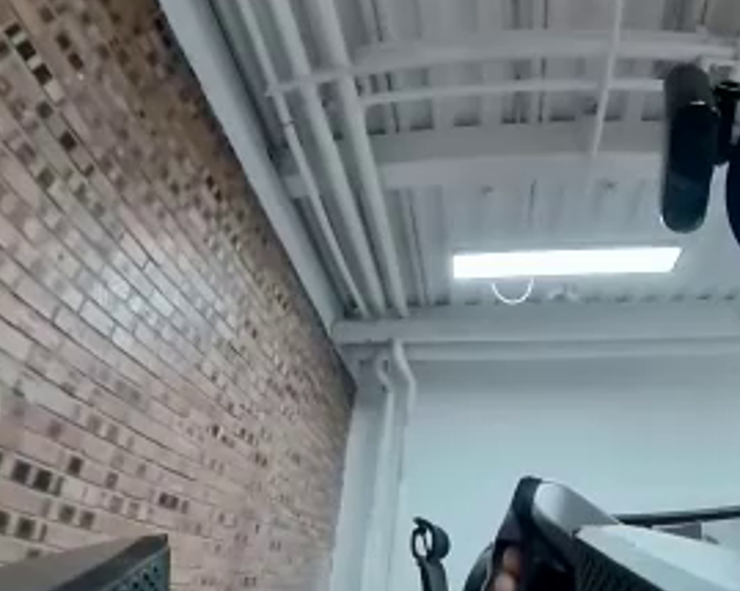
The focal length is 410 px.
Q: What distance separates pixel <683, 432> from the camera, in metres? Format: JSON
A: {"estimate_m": 2.602}
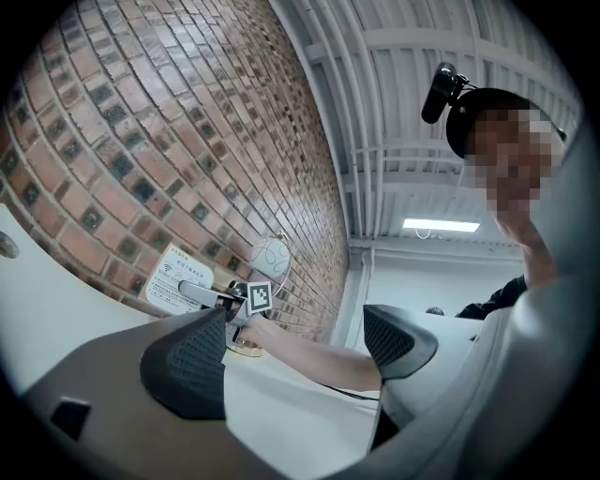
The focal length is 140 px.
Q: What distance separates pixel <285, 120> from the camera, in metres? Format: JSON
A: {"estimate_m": 0.626}
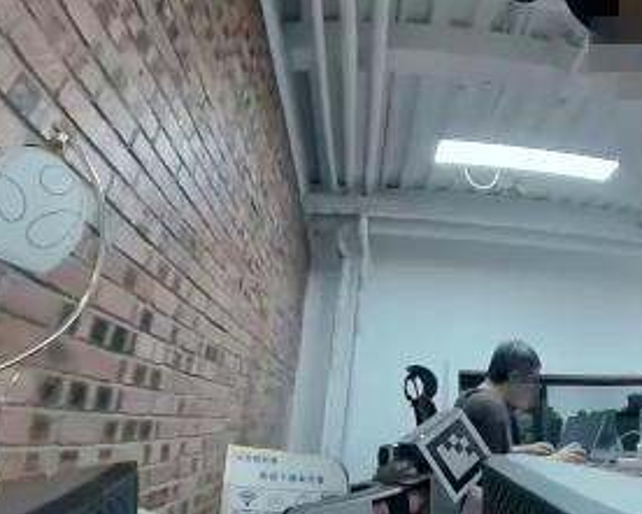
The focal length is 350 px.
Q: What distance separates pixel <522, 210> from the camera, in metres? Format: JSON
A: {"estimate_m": 2.850}
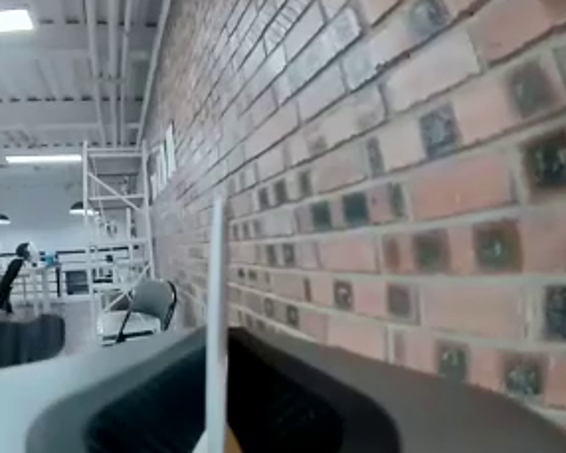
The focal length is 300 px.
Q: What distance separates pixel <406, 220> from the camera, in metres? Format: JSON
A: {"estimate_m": 0.350}
